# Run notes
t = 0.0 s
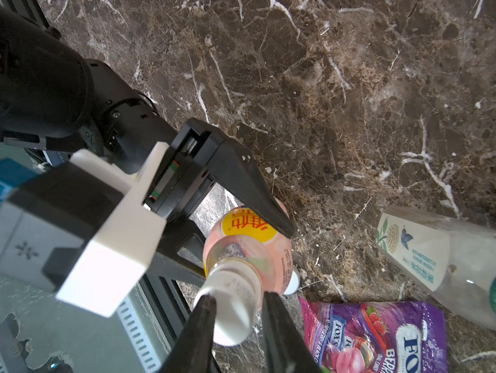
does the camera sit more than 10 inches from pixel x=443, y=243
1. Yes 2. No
2

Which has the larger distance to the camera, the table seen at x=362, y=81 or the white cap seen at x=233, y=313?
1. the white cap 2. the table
2

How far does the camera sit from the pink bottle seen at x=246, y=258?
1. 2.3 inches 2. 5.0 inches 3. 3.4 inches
2

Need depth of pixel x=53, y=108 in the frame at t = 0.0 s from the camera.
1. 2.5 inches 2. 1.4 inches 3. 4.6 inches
3

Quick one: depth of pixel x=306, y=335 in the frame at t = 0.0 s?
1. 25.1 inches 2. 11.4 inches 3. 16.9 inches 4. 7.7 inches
2

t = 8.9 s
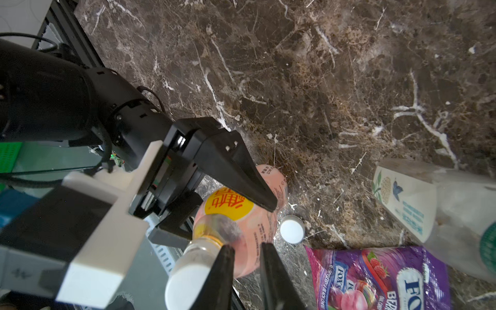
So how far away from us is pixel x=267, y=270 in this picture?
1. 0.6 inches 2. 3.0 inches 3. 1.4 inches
2

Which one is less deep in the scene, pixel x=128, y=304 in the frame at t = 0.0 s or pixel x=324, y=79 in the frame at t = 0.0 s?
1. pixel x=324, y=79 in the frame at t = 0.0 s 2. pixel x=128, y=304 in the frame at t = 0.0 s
1

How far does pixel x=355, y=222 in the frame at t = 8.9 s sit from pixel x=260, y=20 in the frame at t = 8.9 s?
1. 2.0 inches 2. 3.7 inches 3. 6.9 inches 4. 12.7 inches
4

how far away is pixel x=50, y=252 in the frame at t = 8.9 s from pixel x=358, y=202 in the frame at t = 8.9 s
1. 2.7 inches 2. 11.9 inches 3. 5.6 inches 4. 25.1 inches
2

